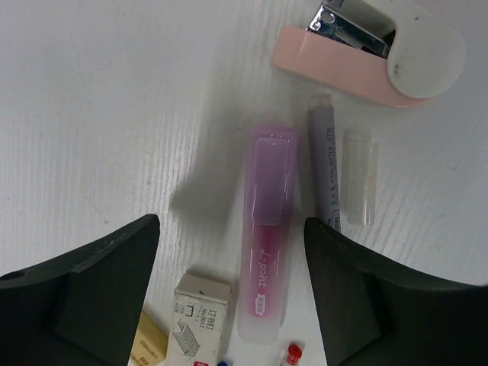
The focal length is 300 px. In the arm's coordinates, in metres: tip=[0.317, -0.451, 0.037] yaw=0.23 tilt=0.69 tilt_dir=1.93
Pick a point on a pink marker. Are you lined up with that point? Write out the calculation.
Pink marker: at (267, 236)
Where the gripper would land if it went straight down: (231, 217)
Offset right in the image: about 0.018 m
Offset up in the image: about -0.004 m
Image right, in the arm's axes = (cos(yaw), sin(yaw)) = (cos(0.23), sin(0.23)) = (0.974, 0.228)
Image up, in the arm's axes = (-sin(yaw), cos(yaw)) = (-0.228, 0.974)
Move = offset right * image right + offset up * image up = 0.018 * (0.974, 0.228) + (-0.004) * (-0.228, 0.974) = (0.018, 0.000) m
New position = tip + move = (0.317, -0.451) + (0.018, 0.000) = (0.335, -0.451) m
Distance to move = sqrt(0.018^2 + 0.000^2) = 0.018 m
Lined up (within 0.02 m)? 0.018 < 0.02, so yes
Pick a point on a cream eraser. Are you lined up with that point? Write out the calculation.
Cream eraser: at (147, 348)
Where the gripper would land if it went straight down: (231, 217)
Offset right in the image: about -0.050 m
Offset up in the image: about -0.081 m
Image right, in the arm's axes = (cos(yaw), sin(yaw)) = (cos(0.23), sin(0.23)) = (0.974, 0.228)
Image up, in the arm's axes = (-sin(yaw), cos(yaw)) = (-0.228, 0.974)
Move = offset right * image right + offset up * image up = -0.050 * (0.974, 0.228) + (-0.081) * (-0.228, 0.974) = (-0.030, -0.090) m
New position = tip + move = (0.317, -0.451) + (-0.030, -0.090) = (0.287, -0.541) m
Distance to move = sqrt((-0.030)^2 + (-0.090)^2) = 0.095 m
Lined up (within 0.02 m)? 0.095 >= 0.02, so no
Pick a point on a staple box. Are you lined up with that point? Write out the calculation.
Staple box: at (200, 319)
Where the gripper would land if it went straight down: (231, 217)
Offset right in the image: about -0.016 m
Offset up in the image: about -0.054 m
Image right, in the arm's axes = (cos(yaw), sin(yaw)) = (cos(0.23), sin(0.23)) = (0.974, 0.228)
Image up, in the arm's axes = (-sin(yaw), cos(yaw)) = (-0.228, 0.974)
Move = offset right * image right + offset up * image up = -0.016 * (0.974, 0.228) + (-0.054) * (-0.228, 0.974) = (-0.003, -0.056) m
New position = tip + move = (0.317, -0.451) + (-0.003, -0.056) = (0.314, -0.507) m
Distance to move = sqrt((-0.003)^2 + (-0.056)^2) = 0.056 m
Lined up (within 0.02 m)? 0.056 >= 0.02, so no
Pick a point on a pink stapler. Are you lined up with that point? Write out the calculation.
Pink stapler: at (374, 57)
Where the gripper would land if it went straight down: (231, 217)
Offset right in the image: about 0.056 m
Offset up in the image: about 0.071 m
Image right, in the arm's axes = (cos(yaw), sin(yaw)) = (cos(0.23), sin(0.23)) = (0.974, 0.228)
Image up, in the arm's axes = (-sin(yaw), cos(yaw)) = (-0.228, 0.974)
Move = offset right * image right + offset up * image up = 0.056 * (0.974, 0.228) + 0.071 * (-0.228, 0.974) = (0.038, 0.082) m
New position = tip + move = (0.317, -0.451) + (0.038, 0.082) = (0.355, -0.369) m
Distance to move = sqrt(0.038^2 + 0.082^2) = 0.090 m
Lined up (within 0.02 m)? 0.090 >= 0.02, so no
